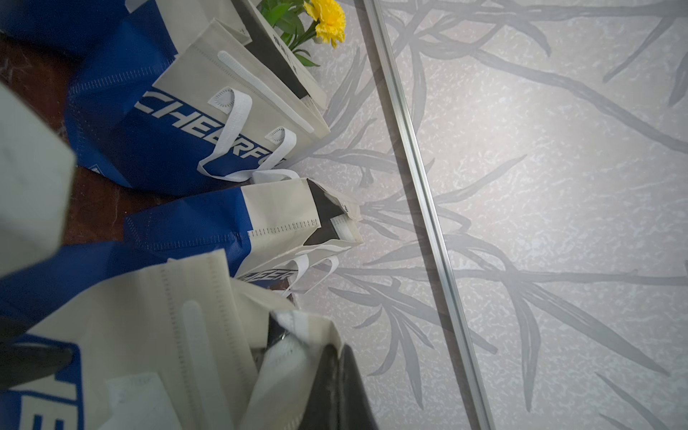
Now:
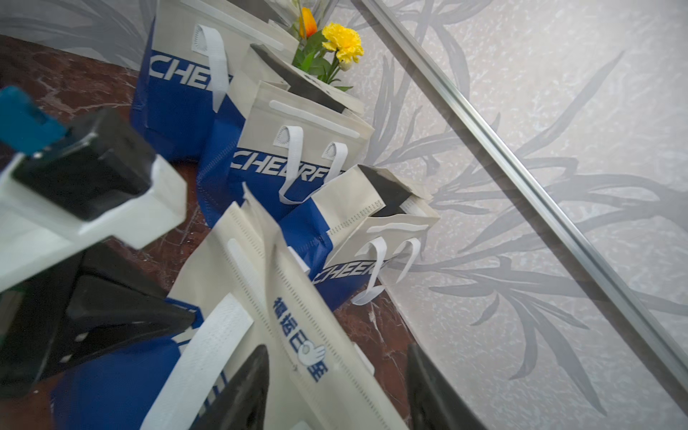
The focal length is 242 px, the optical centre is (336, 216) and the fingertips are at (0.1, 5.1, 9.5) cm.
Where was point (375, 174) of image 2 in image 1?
[322, 194]
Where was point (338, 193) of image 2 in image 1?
[275, 198]
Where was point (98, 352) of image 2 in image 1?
out of view
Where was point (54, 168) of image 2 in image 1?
out of view
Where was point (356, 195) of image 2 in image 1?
[294, 207]
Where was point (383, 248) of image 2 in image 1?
[305, 265]
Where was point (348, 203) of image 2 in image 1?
[283, 212]
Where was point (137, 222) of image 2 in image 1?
out of view
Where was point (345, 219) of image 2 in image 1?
[273, 226]
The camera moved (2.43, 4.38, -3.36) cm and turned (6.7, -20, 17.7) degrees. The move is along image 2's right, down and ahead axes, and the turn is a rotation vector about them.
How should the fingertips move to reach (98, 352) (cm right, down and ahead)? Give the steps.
Match in image 1: out of view, so can't triangulate
Depth ~ 14.9 cm
Right of the camera ~ -14.7 cm
Down from the camera ~ 7.8 cm
Offset = (right, down, depth) - fingertips = (-14.7, 7.8, 14.9) - (0.1, 5.1, 9.5) = (-14.8, 2.7, 5.4) cm
Would closing now pinch that exact spot? no
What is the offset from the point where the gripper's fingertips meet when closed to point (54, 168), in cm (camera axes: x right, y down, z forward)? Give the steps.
Match in image 1: out of view, so can't triangulate
Depth ~ 8.2 cm
Right of the camera = (x - centre x) * depth / focal length = (54 - 336) * 8.2 / 242 = -9.6 cm
Down from the camera = (y - centre y) * depth / focal length = (168 - 216) * 8.2 / 242 = -1.6 cm
Offset = (right, down, depth) - fingertips = (-9.6, -1.6, 8.2) - (0.1, 5.1, 9.5) = (-9.7, -6.7, -1.3) cm
Would closing now pinch that exact spot? no
